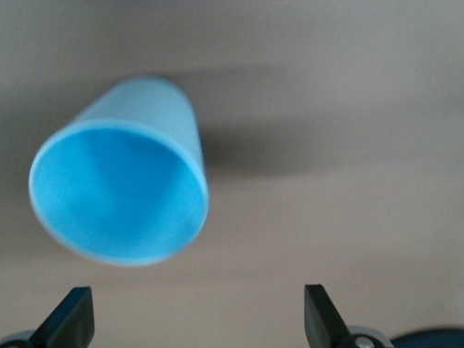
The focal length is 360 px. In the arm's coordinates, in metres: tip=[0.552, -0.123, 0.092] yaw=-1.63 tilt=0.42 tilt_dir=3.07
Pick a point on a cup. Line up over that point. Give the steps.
Cup: at (119, 194)
Spot straight below the gripper: (206, 176)
Error right in the picture ≈ -0.048 m
Error up in the picture ≈ 0.014 m (measured in the arm's xy plane; from this camera angle, the point appears below the landing spot)
Picture right, in the arm's axes = (cos(yaw), sin(yaw)) = (cos(-1.63), sin(-1.63)) = (-0.059, -0.998)
Picture up, in the arm's axes = (-sin(yaw), cos(yaw)) = (0.998, -0.059)
Move = error right · picture right + error up · picture up = -0.048 · (-0.059, -0.998) + 0.014 · (0.998, -0.059) = (0.017, 0.047) m
Goal = tip + move = (0.552, -0.123) + (0.017, 0.047) = (0.569, -0.076) m
Distance to move = √(0.017² + 0.047²) = 0.050 m
Lined up already (within 0.02 m)? 0.050 ≥ 0.02, so no
